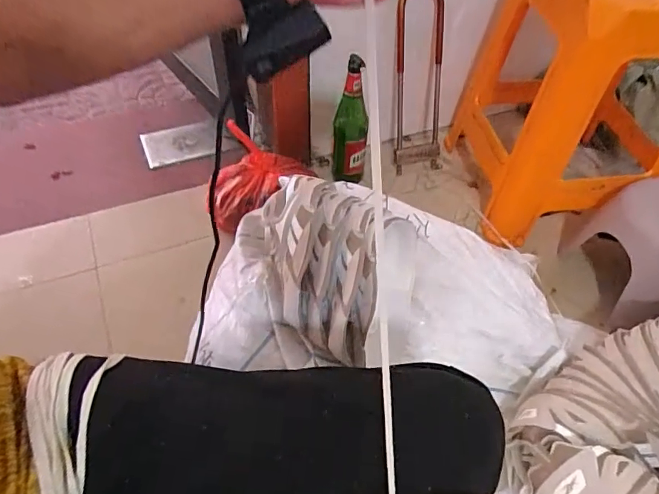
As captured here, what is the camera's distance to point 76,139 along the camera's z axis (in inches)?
46.02

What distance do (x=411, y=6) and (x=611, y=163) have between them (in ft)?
2.023

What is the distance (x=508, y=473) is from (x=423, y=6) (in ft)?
2.687

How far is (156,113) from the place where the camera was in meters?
1.268

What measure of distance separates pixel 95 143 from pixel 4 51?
973 millimetres

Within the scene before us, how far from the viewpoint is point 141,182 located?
119.0 cm

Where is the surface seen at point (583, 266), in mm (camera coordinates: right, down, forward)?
(513, 40, 922)

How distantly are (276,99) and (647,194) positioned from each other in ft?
2.357

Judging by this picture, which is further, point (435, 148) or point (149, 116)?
point (149, 116)

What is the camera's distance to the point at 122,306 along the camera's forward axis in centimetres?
82.4

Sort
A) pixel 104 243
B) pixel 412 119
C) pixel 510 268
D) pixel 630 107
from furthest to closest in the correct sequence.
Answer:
1. pixel 412 119
2. pixel 630 107
3. pixel 104 243
4. pixel 510 268

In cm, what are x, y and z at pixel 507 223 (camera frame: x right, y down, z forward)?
(39.5, -5.3, 102.2)

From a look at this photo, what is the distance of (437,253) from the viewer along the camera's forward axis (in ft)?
2.612

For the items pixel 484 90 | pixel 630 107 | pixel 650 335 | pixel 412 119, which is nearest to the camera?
pixel 650 335

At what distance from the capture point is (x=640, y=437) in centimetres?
57.6

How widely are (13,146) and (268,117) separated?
0.573 meters

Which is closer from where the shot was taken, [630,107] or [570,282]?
[570,282]

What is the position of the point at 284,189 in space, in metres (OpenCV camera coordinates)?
(-0.066, -0.087, 0.721)

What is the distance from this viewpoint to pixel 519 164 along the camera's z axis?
93.9 centimetres

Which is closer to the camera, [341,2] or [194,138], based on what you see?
[341,2]

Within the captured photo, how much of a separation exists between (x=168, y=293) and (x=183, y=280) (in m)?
0.033

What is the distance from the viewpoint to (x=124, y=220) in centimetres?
92.9

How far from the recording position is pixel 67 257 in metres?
0.889
